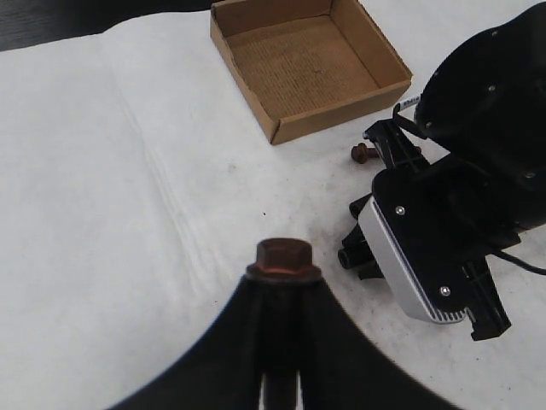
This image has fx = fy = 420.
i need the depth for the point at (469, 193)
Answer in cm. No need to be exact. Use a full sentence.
The point at (469, 193) lies at roughly 23 cm from the camera.
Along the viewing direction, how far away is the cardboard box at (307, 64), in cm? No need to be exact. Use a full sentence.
The distance between the lens and the cardboard box at (307, 64) is 46 cm.
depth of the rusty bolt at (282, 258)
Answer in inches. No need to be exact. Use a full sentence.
From where the picture was taken, the rusty bolt at (282, 258) is about 4 in away.
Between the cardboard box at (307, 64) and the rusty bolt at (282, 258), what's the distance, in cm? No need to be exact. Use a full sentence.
The distance of the cardboard box at (307, 64) from the rusty bolt at (282, 258) is about 38 cm.
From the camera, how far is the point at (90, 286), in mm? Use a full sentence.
The z-distance from the camera to the point at (90, 286) is 316 mm.
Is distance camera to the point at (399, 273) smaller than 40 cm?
yes
